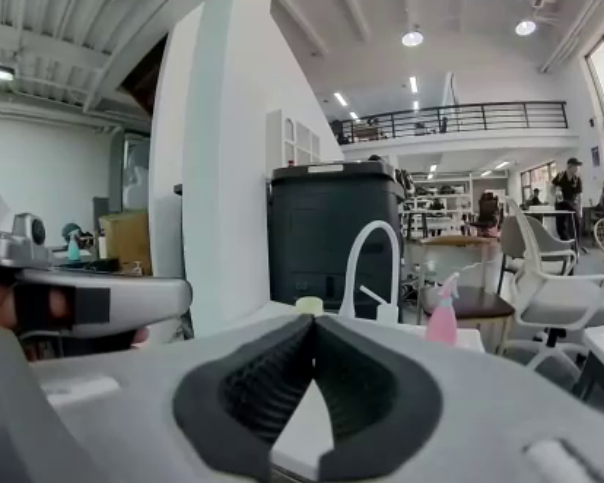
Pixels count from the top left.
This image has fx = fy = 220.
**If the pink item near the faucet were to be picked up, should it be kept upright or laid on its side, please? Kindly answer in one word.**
Upright

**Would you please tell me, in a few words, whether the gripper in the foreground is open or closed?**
Closed, with the tips touching

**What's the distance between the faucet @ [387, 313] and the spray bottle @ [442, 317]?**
~0.5 feet

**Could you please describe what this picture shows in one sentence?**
A gripper's dark, ridged jaws are in the foreground of a bright, high-ceilinged workspace with a white faucet, a pink spray bottle, a large dark bin, chairs and a railed upper level.

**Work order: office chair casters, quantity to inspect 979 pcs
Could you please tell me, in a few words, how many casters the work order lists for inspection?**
979 pcs

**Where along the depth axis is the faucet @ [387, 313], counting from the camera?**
~1.9 feet

